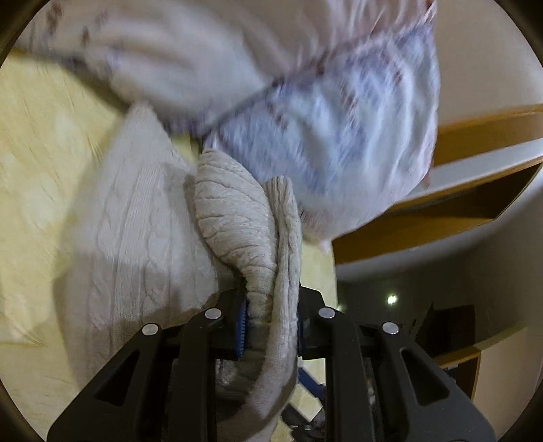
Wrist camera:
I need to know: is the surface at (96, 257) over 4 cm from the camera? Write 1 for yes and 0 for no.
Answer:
1
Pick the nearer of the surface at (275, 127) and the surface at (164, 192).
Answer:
the surface at (164, 192)
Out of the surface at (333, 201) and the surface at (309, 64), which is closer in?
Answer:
the surface at (309, 64)
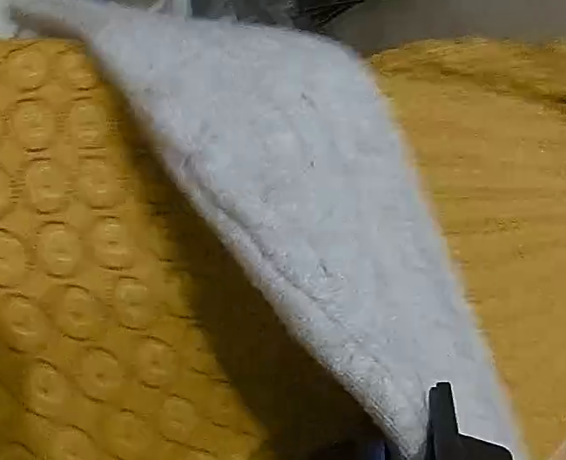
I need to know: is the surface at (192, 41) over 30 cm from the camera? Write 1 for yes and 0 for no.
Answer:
0
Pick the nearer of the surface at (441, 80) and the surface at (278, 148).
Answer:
the surface at (278, 148)
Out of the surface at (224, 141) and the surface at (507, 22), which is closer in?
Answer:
the surface at (224, 141)
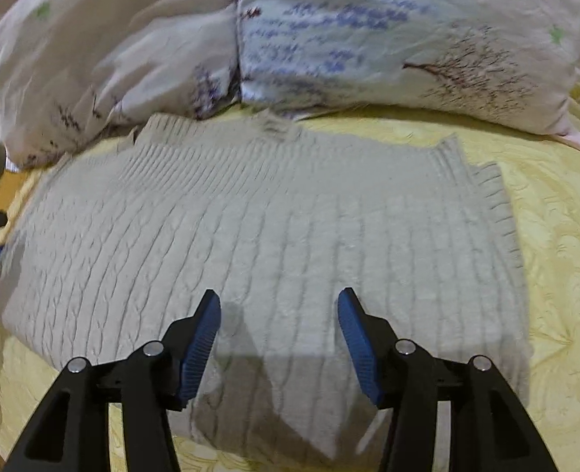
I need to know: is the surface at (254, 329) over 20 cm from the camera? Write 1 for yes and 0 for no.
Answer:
0
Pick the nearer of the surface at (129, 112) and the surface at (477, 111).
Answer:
the surface at (477, 111)
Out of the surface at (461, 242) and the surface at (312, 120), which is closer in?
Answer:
the surface at (461, 242)
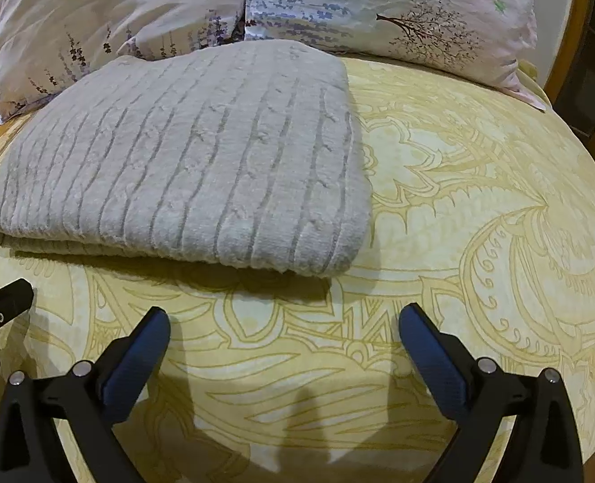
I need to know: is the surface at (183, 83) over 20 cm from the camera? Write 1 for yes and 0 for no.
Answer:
0
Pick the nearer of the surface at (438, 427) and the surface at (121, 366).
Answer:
the surface at (121, 366)
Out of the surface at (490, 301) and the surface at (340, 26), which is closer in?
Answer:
the surface at (490, 301)
